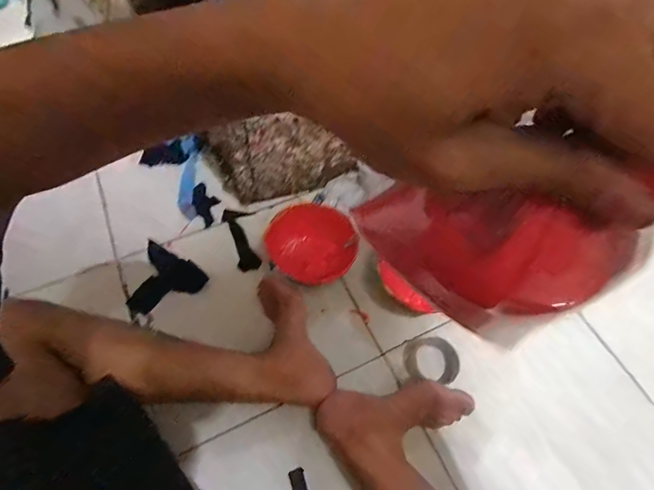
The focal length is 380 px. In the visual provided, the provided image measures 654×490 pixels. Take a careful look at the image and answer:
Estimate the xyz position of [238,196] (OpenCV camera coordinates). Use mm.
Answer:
(-193, -105, 828)

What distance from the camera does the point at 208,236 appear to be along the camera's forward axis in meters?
0.80

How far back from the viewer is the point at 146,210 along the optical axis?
925 millimetres

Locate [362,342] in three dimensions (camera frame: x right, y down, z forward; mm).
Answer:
(66, 182, 706)

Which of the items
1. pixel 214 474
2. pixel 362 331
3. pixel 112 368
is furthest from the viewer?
pixel 362 331

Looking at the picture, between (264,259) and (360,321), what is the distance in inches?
9.16

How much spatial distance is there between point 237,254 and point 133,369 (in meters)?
0.30

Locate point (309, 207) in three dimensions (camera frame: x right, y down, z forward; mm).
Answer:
(-36, -77, 769)

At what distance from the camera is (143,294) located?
0.72 m

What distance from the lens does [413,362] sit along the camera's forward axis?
0.68m

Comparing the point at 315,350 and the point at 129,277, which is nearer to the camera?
the point at 315,350

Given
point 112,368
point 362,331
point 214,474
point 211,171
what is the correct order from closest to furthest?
point 112,368, point 214,474, point 362,331, point 211,171

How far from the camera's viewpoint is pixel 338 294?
740 mm

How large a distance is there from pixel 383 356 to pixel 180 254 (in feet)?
1.49

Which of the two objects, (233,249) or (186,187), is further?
(186,187)

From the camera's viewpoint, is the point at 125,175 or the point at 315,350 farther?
the point at 125,175

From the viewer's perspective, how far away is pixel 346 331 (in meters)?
0.71

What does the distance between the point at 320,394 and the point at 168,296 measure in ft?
1.14

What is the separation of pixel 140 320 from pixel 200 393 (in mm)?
237

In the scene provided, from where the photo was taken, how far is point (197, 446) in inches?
24.07

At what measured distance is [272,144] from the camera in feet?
2.31

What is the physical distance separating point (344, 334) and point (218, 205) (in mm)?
391

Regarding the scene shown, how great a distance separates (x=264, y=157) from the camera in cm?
72.7
